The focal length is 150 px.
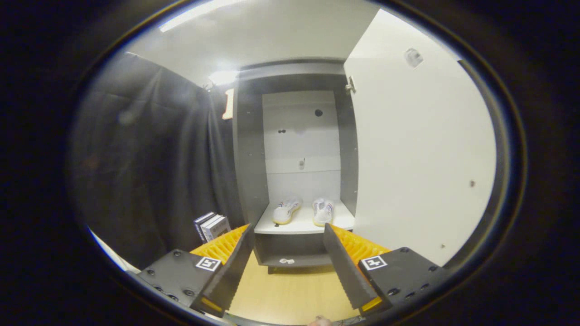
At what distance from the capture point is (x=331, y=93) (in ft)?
2.030

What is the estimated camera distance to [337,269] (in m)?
0.086

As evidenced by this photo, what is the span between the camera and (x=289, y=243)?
0.570 meters

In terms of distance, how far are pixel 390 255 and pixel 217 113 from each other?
3.727 ft

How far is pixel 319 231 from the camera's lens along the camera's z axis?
16.91 inches

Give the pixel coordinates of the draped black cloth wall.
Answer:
[149,172]

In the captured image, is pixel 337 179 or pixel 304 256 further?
pixel 337 179

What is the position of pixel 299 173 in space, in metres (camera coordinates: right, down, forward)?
(0.027, 0.025, 0.676)

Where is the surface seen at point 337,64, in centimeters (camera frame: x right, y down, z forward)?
(15.0, -41.3, 37.1)

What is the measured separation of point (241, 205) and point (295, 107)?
532mm

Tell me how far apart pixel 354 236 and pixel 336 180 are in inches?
22.84

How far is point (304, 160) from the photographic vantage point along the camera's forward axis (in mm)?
667

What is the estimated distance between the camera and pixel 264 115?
25.55 inches

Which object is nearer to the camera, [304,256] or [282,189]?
[304,256]

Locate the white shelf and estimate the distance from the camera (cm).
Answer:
(302,224), 46.9 cm

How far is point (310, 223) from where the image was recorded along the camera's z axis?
47.6 cm

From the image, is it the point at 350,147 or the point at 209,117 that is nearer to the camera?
the point at 350,147

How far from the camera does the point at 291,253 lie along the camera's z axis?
0.500 metres

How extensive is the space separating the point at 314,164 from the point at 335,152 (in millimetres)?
113
